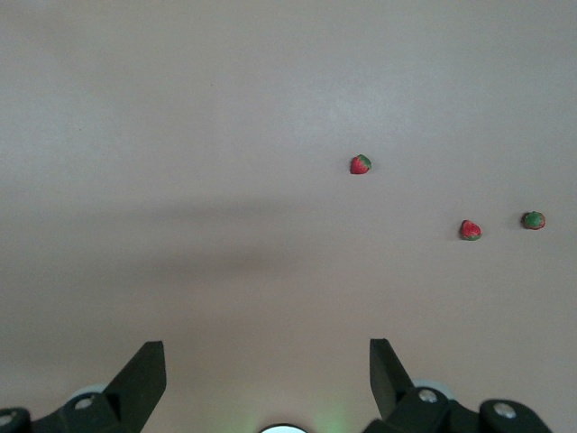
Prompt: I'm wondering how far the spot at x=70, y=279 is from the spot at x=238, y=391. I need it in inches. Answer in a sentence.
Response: Between the spot at x=238, y=391 and the spot at x=70, y=279, the distance is 15.9 inches.

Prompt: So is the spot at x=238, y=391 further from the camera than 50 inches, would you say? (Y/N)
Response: N

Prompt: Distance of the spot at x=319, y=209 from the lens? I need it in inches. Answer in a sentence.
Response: In camera coordinates, the spot at x=319, y=209 has a depth of 25.1 inches.

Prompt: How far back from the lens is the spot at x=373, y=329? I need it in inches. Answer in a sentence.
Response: The z-distance from the camera to the spot at x=373, y=329 is 26.9 inches.

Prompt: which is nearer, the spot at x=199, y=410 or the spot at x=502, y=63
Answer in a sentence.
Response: When the spot at x=199, y=410 and the spot at x=502, y=63 are compared by distance to the camera, the closer is the spot at x=502, y=63.

